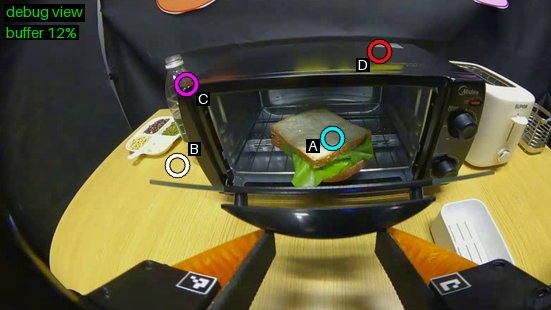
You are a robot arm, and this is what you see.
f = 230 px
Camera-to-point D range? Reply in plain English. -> The camera is separated from point D by 243 mm.
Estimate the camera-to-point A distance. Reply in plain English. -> The camera sees point A at a depth of 258 mm.
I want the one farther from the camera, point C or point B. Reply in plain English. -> Between point B and point C, the one that lies farther from the camera is point B.
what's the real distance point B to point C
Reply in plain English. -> In the real scene, point B and point C are separated by 243 mm, point to point.
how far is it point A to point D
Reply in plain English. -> The real-world distance between point A and point D is approximately 149 mm.
